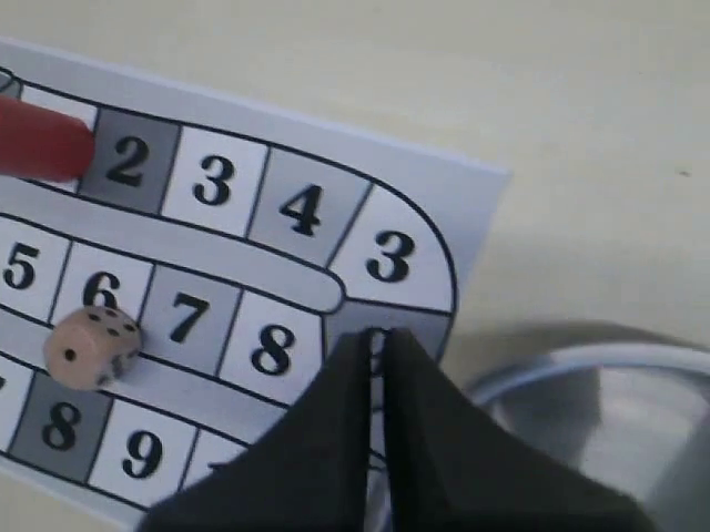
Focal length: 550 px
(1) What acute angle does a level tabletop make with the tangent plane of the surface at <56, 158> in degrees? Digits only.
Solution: 88
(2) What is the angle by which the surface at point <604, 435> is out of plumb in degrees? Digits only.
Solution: 88
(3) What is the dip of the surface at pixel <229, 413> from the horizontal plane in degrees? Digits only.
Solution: 0
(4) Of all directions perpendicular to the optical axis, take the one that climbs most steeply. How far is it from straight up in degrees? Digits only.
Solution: 77
